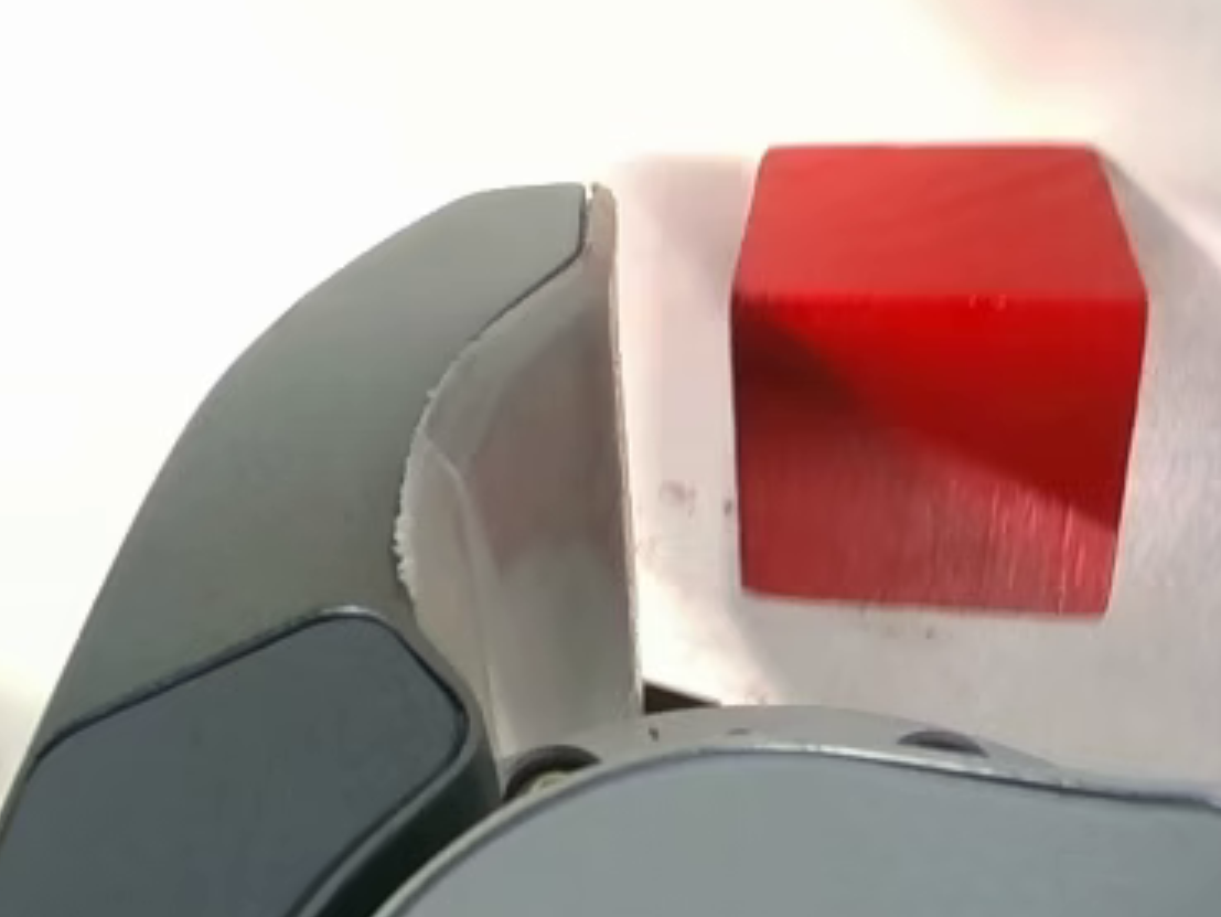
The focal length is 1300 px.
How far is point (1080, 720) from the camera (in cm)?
19.9
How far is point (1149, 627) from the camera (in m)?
0.188
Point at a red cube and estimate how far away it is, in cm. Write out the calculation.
Position in the image: (938, 372)
Opposite edges: (732, 382), (1139, 382)
Size in pixels = 1139 - 732 = 407 px
True size: about 3.6 cm
Depth = focal length * true size / size in pixels = 1300 * 3.6 / 407 = 11.5 cm
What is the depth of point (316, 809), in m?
0.064
